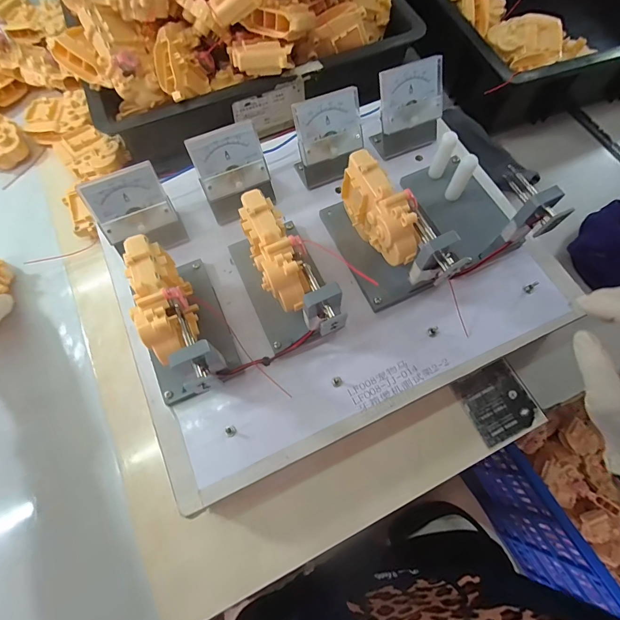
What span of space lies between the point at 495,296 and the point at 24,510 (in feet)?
1.633

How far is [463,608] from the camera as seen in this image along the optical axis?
0.917ft

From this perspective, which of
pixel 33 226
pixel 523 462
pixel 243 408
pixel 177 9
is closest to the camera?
pixel 243 408

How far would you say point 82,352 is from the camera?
407mm

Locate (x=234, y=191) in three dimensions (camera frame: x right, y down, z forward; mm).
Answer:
(-72, -113, 345)

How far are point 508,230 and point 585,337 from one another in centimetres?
10.6

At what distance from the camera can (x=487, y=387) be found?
0.378 meters

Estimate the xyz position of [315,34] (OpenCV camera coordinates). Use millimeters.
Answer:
(7, -326, 425)

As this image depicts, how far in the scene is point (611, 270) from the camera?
1.277 feet

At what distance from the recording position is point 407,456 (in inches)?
14.38

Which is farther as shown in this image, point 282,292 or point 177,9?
point 177,9

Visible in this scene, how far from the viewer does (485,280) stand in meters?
0.348

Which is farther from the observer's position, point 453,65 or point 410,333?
point 453,65

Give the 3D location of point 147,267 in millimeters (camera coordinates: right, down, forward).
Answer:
(-121, -32, 272)

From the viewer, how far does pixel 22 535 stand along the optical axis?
0.345 m

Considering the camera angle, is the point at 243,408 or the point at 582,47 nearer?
the point at 243,408

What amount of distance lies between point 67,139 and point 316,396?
464mm

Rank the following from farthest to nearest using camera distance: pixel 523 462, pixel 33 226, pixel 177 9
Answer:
pixel 523 462 → pixel 33 226 → pixel 177 9

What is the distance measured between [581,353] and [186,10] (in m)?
0.508

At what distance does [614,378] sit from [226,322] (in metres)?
0.306

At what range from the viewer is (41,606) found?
326 millimetres

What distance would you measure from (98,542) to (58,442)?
0.343 feet

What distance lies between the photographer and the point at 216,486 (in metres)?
0.291
